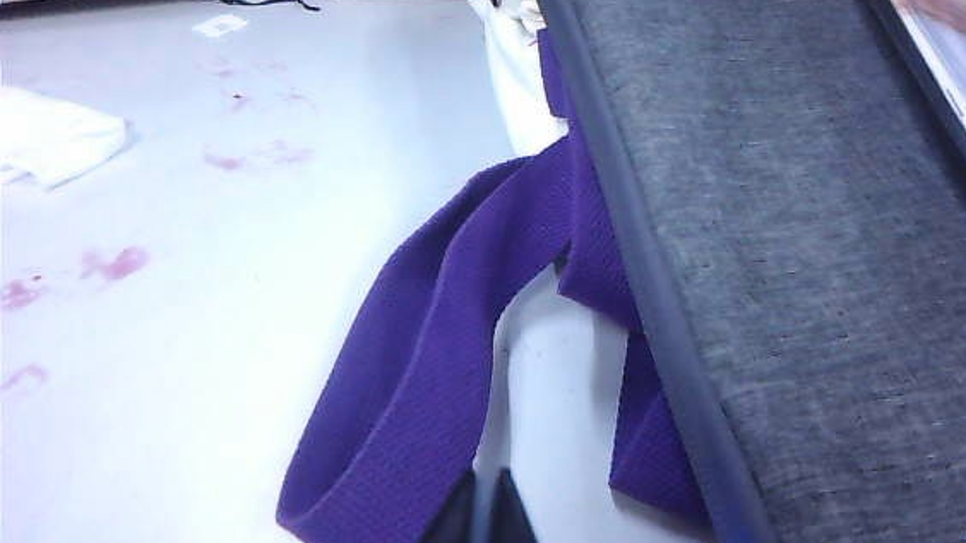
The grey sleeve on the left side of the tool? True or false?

False.

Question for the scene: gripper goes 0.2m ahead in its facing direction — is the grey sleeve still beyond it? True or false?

False.

